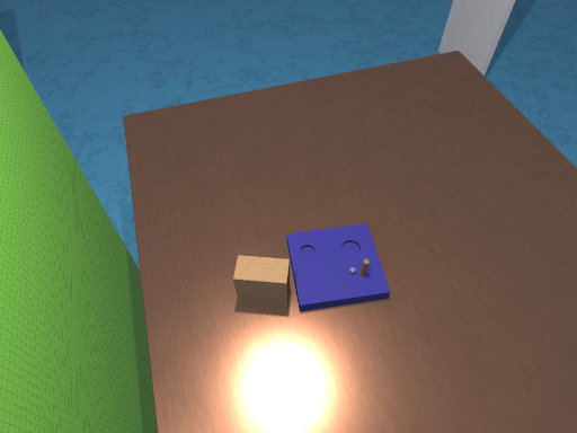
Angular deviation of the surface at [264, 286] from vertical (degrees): 1°
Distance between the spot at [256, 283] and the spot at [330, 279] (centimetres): 14.6 cm
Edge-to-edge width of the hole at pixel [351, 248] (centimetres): 3.5 cm
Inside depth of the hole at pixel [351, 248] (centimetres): 0.7 cm
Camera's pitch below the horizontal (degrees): 53°
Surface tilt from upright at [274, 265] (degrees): 90°
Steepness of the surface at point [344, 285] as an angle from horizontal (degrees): 0°
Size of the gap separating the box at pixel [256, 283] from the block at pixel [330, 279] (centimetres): 0.9 cm
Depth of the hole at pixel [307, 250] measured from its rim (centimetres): 0.7 cm
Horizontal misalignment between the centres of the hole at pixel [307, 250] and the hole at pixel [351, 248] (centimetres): 8.1 cm
